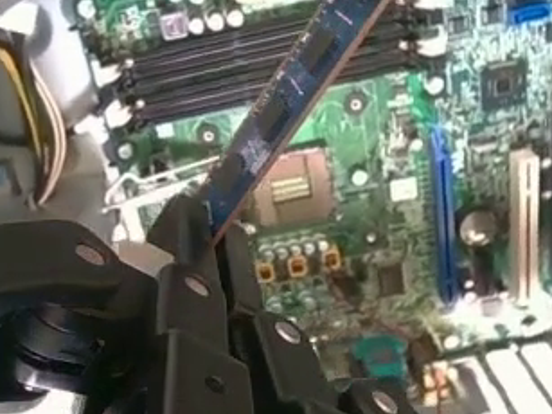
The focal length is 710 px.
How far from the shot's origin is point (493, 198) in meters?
0.395

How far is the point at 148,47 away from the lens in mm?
340

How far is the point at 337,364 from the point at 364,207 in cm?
9.4

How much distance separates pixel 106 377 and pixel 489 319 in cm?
35.5

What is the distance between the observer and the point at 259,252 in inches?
15.43

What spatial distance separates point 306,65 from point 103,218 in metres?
0.213

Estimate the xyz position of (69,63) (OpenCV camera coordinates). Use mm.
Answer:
(-103, -71, 350)

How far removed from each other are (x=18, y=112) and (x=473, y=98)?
228mm

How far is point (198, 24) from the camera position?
12.94 inches

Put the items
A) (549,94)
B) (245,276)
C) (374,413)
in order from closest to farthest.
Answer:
(374,413) < (245,276) < (549,94)

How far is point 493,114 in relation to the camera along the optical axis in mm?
376

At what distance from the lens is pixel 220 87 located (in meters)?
0.349

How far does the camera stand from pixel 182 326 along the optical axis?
0.103 m

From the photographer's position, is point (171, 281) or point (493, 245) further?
point (493, 245)

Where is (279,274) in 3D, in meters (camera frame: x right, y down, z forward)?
(0.001, 0.038, 0.400)

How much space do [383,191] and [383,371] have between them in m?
0.100

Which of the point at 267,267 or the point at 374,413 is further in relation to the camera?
the point at 267,267

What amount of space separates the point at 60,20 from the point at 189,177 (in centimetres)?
9.9

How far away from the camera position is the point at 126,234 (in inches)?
13.91

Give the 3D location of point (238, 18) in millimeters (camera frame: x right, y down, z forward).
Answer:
(-18, -85, 330)

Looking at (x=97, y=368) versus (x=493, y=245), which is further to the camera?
(x=493, y=245)

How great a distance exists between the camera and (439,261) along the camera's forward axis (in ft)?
1.325

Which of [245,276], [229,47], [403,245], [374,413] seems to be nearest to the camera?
[374,413]
